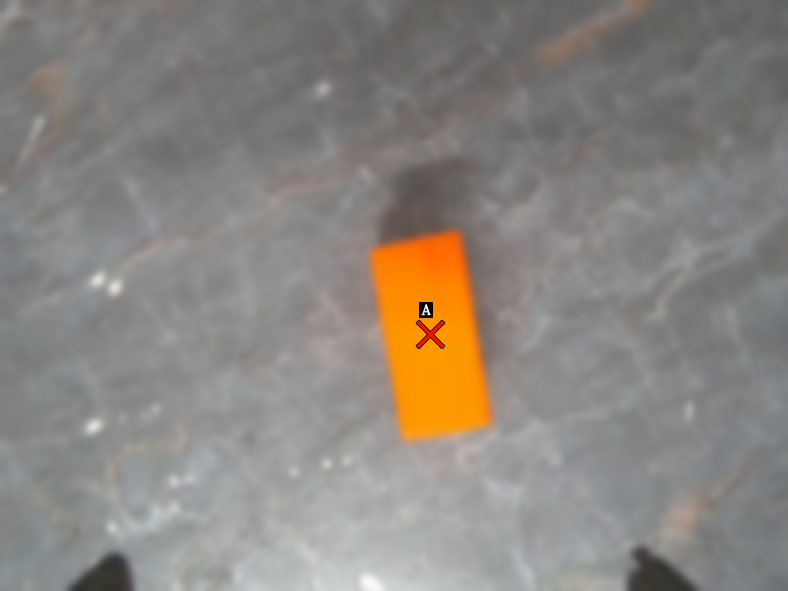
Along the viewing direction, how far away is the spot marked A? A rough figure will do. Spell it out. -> Sixteen centimetres
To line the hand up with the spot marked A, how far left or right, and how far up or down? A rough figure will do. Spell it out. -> Right one centimetre, then up zero centimetres
